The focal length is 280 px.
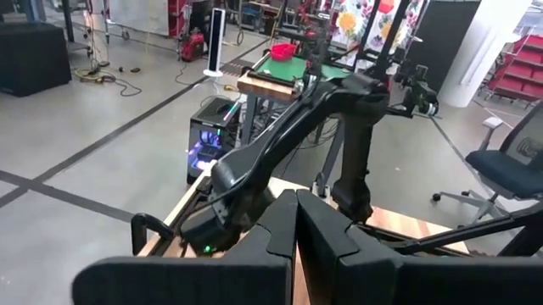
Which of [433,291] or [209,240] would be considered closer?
[433,291]

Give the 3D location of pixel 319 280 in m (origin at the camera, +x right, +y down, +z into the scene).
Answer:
(0.012, 0.034, 0.073)

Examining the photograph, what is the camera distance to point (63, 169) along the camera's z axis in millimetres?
1893

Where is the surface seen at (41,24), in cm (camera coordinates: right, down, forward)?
(-228.6, -128.1, 268.2)

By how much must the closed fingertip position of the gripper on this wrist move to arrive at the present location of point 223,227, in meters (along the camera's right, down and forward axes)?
(-0.084, 0.089, 0.300)

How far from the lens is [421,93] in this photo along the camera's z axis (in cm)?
146.8

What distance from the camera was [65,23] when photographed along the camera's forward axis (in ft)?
11.970

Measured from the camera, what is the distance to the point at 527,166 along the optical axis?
7.021ft

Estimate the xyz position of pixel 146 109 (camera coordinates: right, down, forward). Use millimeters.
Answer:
(-1327, -473, 2864)

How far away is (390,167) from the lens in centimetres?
283.2

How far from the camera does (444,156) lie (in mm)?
3311

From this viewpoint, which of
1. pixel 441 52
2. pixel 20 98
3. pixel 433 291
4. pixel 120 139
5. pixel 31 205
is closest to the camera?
pixel 433 291

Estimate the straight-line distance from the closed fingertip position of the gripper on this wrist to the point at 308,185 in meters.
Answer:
2.083

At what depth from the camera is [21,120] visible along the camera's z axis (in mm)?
2270

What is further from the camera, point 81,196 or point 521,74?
point 521,74

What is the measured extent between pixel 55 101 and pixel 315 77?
2.627 metres

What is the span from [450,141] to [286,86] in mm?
3204

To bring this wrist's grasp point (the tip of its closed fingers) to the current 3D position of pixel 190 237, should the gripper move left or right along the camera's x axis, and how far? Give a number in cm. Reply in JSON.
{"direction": "left", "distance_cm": 13.1}

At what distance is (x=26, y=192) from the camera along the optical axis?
166.2 cm

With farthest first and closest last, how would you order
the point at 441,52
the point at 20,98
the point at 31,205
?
the point at 441,52
the point at 20,98
the point at 31,205

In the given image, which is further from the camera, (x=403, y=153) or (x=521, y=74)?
(x=521, y=74)

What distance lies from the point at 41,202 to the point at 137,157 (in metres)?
0.684

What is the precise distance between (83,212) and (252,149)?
1.678 meters

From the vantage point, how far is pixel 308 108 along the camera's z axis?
1.333 ft

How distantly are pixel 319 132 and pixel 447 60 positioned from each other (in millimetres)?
2834

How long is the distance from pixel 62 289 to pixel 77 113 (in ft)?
6.051

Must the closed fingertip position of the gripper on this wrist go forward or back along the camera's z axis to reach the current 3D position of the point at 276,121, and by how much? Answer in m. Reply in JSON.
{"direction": "forward", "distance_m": 0.311}
